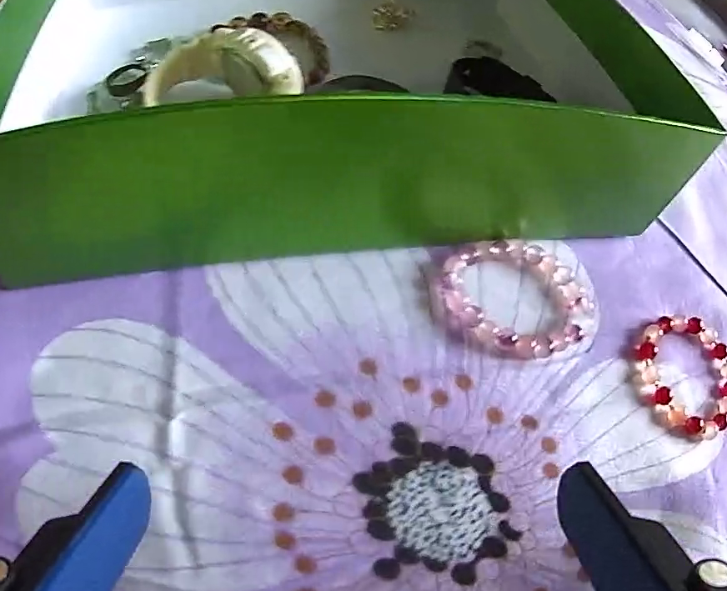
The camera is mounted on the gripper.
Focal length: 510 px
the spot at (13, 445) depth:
0.13 metres.
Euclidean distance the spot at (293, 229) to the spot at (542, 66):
0.20 metres.
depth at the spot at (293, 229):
0.17 metres.
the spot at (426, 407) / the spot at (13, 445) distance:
0.14 metres.
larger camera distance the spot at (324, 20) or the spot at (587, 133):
The spot at (324, 20).
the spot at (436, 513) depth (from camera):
0.15 metres.
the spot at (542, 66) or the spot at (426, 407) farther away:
The spot at (542, 66).
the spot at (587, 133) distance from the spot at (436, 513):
0.13 metres.
